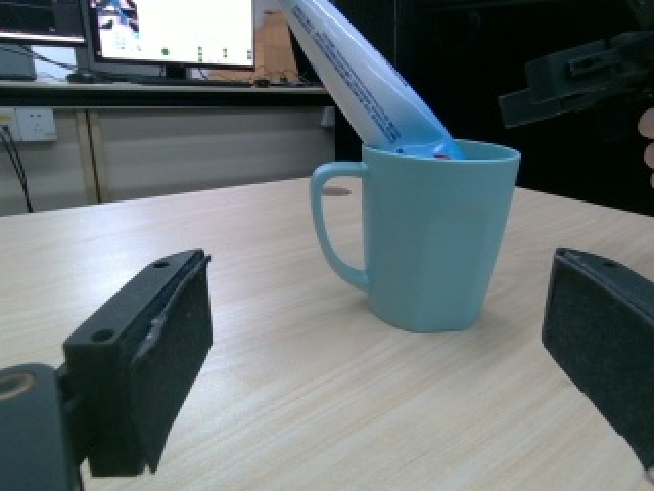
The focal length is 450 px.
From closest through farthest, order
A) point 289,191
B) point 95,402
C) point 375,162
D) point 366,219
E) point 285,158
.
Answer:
point 95,402 < point 375,162 < point 366,219 < point 289,191 < point 285,158

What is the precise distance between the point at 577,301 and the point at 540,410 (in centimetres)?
13.5

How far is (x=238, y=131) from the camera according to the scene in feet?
5.32

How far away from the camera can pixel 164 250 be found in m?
0.36

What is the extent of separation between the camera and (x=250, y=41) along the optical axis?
1.78 metres

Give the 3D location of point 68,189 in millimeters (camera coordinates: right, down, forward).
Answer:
(-767, -167, 1320)

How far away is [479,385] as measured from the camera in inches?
8.35

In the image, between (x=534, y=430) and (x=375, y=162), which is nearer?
(x=534, y=430)

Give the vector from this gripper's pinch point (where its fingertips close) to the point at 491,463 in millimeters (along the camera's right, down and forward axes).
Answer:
(52, 76, 55)

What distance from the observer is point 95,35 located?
59.48 inches

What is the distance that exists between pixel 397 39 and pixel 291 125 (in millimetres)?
524

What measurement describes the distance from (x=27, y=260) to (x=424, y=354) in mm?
294

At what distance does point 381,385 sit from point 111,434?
16.1cm

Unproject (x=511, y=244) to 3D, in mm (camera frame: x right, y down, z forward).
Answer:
(170, -1, 404)

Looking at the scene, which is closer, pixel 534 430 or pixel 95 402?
pixel 95 402

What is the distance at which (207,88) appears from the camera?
120.1cm

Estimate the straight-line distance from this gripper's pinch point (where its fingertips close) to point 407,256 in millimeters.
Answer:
132

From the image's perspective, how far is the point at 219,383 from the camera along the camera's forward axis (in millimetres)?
207

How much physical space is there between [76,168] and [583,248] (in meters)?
1.36

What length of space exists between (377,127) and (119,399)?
0.722ft

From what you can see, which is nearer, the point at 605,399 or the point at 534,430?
the point at 605,399

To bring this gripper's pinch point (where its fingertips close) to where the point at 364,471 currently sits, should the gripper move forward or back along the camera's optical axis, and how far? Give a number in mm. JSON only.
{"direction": "forward", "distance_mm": 50}

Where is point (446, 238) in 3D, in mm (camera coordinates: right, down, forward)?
(64, -4, 236)

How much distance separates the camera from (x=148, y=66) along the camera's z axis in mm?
1635

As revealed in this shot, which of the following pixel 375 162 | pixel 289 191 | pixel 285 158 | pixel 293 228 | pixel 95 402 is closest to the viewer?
pixel 95 402

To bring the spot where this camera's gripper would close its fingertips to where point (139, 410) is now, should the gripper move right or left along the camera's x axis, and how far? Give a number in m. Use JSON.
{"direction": "left", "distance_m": 0.039}

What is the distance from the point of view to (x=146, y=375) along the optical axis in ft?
0.22
